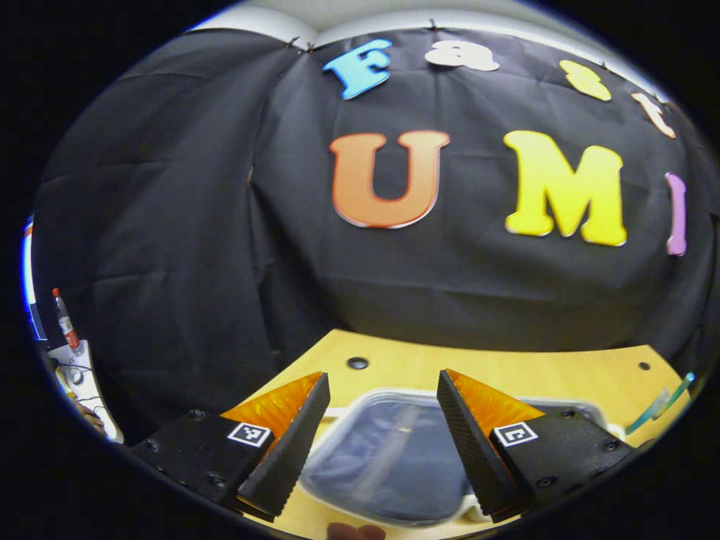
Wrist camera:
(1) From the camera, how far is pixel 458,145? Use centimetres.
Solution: The camera is 41.9 cm from pixel 458,145.
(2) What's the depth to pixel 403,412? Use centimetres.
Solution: I'd say 28.2 cm.
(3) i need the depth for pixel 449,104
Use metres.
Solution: Roughly 0.395 m.
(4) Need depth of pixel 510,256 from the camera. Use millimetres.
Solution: Maybe 437 mm.
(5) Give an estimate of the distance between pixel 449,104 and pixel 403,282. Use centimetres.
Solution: About 50.4 cm.
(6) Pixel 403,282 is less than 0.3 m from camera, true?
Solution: nope
